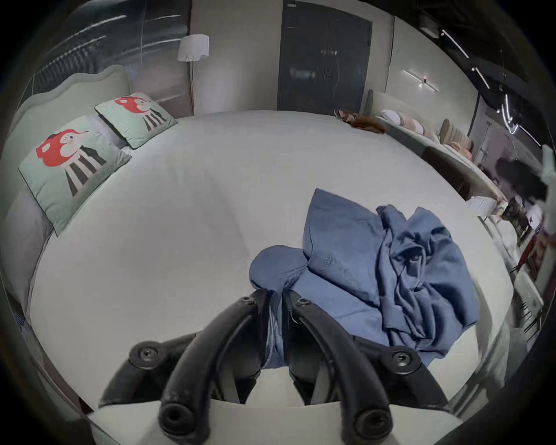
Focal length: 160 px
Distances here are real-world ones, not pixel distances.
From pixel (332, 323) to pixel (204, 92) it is 295.8cm.
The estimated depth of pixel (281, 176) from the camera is 34.6cm.
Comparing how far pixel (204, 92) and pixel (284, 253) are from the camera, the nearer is pixel (284, 253).
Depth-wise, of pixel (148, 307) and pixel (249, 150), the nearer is pixel (148, 307).
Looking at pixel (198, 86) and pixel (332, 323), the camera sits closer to pixel (332, 323).
